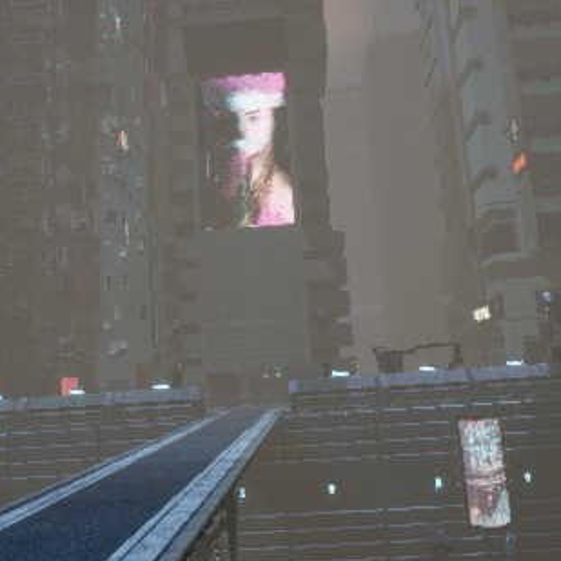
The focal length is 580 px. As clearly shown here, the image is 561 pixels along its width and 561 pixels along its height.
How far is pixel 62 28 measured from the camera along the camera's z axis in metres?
56.4

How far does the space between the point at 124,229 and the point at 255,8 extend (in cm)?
2262

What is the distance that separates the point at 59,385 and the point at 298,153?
30438 mm

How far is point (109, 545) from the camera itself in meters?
9.28

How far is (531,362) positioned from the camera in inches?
1897

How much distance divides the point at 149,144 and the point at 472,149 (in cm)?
3393

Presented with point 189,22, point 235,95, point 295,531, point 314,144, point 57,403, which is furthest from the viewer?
point 235,95

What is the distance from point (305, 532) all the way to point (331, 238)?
26171 millimetres

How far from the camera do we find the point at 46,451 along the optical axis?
37.7 meters

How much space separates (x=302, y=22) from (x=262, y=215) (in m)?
22.9

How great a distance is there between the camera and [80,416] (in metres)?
38.4

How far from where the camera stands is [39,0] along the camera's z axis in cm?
5699

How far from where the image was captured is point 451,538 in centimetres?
3579

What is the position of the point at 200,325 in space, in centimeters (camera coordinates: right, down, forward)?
(-686, 385, 4955)

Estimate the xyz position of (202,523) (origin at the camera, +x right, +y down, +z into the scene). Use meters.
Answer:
(-1.38, 4.26, 10.20)

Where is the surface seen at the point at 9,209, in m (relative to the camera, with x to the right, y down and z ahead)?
(-24.30, -6.37, 51.76)

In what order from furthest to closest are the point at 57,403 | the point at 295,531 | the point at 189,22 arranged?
1. the point at 189,22
2. the point at 57,403
3. the point at 295,531

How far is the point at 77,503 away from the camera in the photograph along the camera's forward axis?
12754 mm

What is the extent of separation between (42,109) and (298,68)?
2592 centimetres

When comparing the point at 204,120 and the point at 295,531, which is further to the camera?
the point at 204,120

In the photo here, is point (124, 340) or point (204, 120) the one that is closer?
point (124, 340)

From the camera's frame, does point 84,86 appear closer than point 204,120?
Yes

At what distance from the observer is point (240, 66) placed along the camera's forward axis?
5283 centimetres
